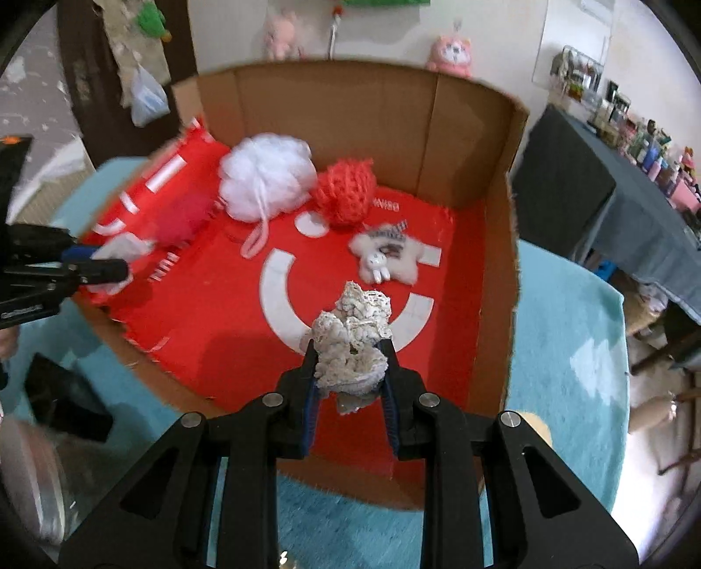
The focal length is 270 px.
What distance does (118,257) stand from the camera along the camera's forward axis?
149 millimetres

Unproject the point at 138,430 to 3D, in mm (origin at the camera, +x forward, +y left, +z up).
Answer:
(135, 161, -116)

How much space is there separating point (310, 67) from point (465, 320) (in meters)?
0.256

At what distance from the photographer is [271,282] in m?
0.209

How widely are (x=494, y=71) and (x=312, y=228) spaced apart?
1.083 metres

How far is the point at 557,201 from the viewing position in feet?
1.974

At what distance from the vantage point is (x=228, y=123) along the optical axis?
0.892 feet

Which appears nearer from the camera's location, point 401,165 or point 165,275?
point 165,275

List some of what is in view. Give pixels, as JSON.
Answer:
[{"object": "cream lace wad", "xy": [355, 337]}]

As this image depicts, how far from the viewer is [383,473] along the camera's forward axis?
0.127 metres

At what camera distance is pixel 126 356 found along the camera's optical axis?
0.439ft

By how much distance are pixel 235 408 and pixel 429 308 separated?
0.156m

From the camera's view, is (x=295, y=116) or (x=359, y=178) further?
(x=295, y=116)

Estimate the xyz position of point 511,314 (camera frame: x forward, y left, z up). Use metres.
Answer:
(0.114, -0.080, -0.017)

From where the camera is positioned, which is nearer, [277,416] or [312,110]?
[277,416]

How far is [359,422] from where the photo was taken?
0.150 meters

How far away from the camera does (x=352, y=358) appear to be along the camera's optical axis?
0.097 m

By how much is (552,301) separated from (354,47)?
1202mm
